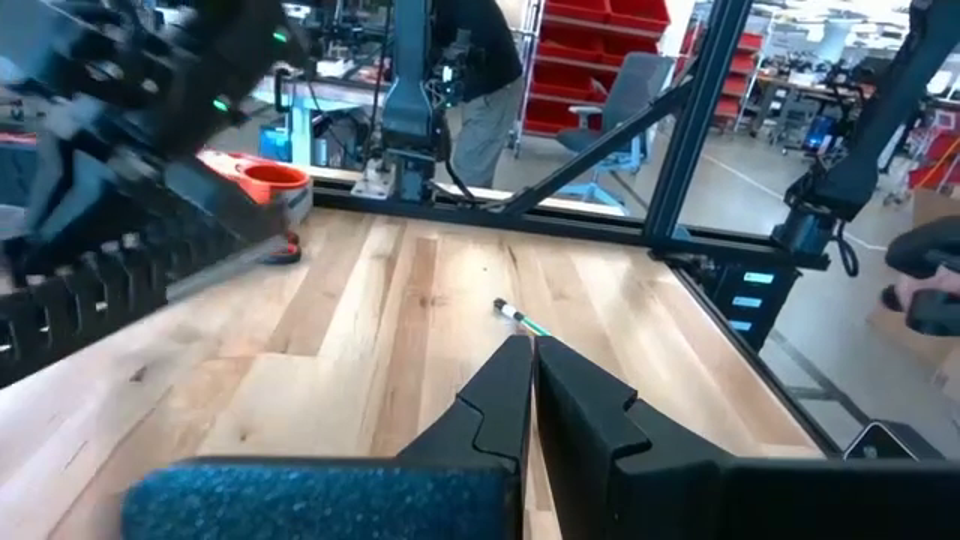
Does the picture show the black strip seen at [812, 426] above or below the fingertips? below
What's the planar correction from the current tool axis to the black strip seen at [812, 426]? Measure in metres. 0.266 metres to the right / 0.204 metres down
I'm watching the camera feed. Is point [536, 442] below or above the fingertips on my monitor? below
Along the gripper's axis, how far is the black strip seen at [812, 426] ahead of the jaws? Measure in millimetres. 241 millimetres
